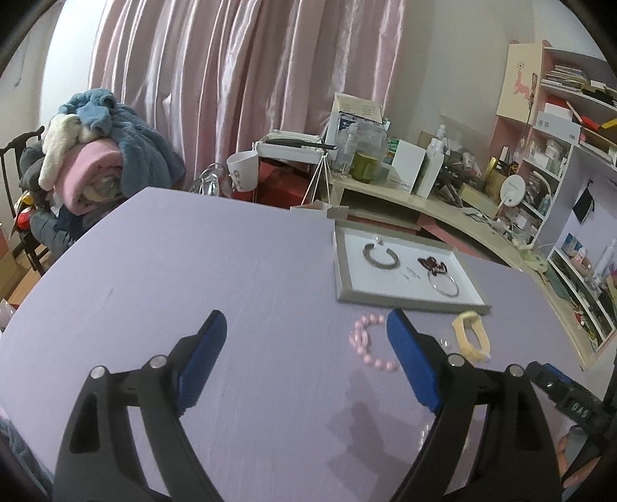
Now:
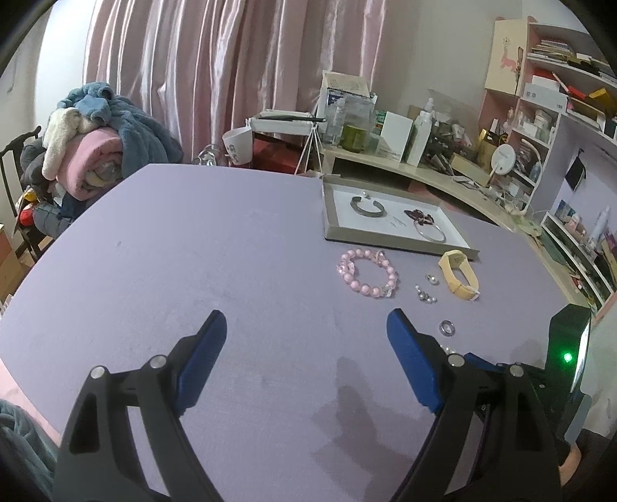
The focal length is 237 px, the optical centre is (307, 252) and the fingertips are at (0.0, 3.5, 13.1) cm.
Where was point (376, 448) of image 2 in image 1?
out of view
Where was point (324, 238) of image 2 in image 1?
[335, 299]
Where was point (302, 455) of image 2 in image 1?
out of view
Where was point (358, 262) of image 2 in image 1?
[371, 330]
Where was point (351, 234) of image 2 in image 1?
[364, 297]
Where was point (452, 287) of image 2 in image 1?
[465, 352]
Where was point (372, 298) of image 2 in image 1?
[385, 372]
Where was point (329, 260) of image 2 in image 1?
[341, 328]
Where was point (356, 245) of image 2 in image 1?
[369, 308]
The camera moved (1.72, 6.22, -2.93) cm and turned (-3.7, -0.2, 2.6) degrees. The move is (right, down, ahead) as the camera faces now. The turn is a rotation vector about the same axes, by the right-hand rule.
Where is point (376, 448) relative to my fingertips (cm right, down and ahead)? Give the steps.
Same point in image 1: out of view, so can't triangulate
Estimated depth: about 14.2 cm
Right of the camera: about 5.8 cm
Down from the camera: about 16.4 cm
Offset = (right, down, depth) - fingertips = (5.8, 16.4, 14.2) - (0.0, 3.5, 13.1) = (5.8, 12.9, 1.1) cm
Is that point where the fingertips would close? no
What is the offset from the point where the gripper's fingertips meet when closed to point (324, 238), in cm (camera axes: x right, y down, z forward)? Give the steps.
Same point in image 1: (335, 299)
Lens distortion: small
Without the rotation = (335, 299) rotated by (3.7, 0.2, -2.6) degrees = (337, 282)
Disparity in y = 282 - 238 = 44 px
Pixels from centre = 282 - 252 = 30 px
Depth = (focal length * move down - pixels from centre * move ahead) / disparity = (237 * 6.22 - 30 * (-2.93)) / 44 = (1474.14 - (-87.9)) / 44 = 1562.04 / 44 = 35.5 cm
Right of the camera = (x - centre x) * depth / focal length = (324 - 307) * 35.5 / 237 = 2.5 cm
Down from the camera = (y - centre y) * depth / focal length = (238 - 252) * 35.5 / 237 = -2.1 cm
Offset = (right, down, depth) - fingertips = (2.5, -2.1, 35.5) - (0.0, 3.5, 13.1) = (2.5, -5.6, 22.4) cm
Is that point where the fingertips would close? no
